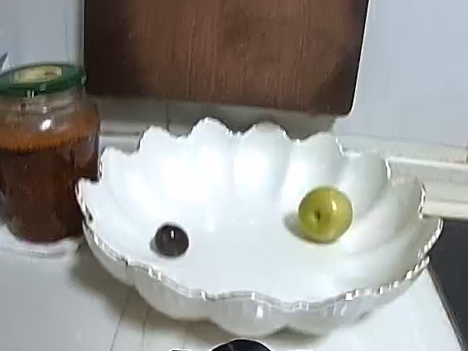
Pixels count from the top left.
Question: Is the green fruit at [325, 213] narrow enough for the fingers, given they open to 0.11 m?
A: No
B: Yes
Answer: B

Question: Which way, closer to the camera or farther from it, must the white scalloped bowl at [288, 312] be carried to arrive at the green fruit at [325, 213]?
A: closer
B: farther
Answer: B

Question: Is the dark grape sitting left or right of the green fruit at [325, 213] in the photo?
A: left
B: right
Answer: A

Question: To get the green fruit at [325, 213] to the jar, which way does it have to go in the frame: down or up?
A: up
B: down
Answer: A

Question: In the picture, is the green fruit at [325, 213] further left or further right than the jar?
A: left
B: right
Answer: B

